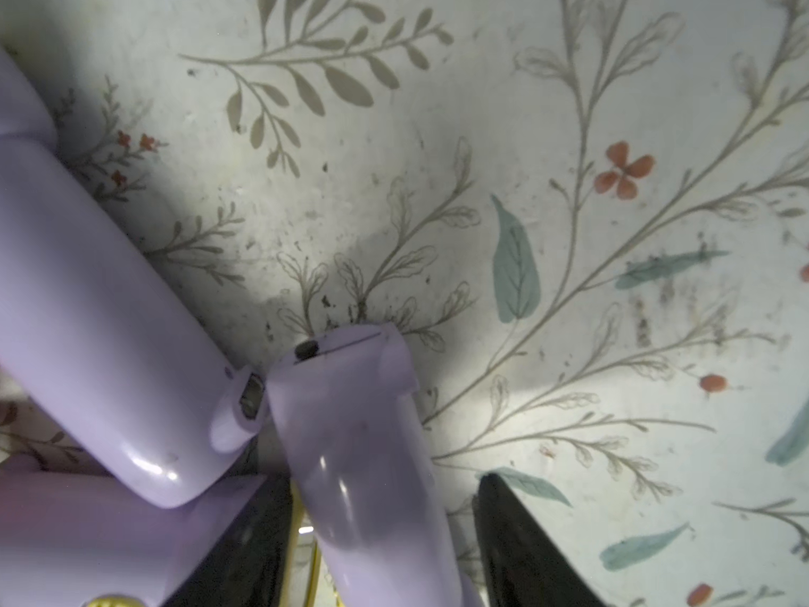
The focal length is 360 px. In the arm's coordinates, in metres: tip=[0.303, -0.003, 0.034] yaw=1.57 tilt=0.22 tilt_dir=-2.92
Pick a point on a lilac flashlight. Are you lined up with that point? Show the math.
Lilac flashlight: pixel (363, 448)
Where the gripper would land: (390, 495)
Gap right in the image ≈ -0.006 m
Gap up in the image ≈ 0.017 m
Image right, in the arm's axes = (cos(yaw), sin(yaw)) = (cos(1.57), sin(1.57)) = (0.001, 1.000)
Image up, in the arm's axes = (-sin(yaw), cos(yaw)) = (-1.000, 0.001)
Move = gap right × image right + gap up × image up = -0.006 × (0.001, 1.000) + 0.017 × (-1.000, 0.001) = (-0.017, -0.006) m
New position = tip + move = (0.303, -0.003) + (-0.017, -0.006) = (0.286, -0.009) m
Length of the move = √((-0.017)² + (-0.006)²) = 0.018 m
Lined up (within 0.02 m)? 0.018 < 0.02, so yes
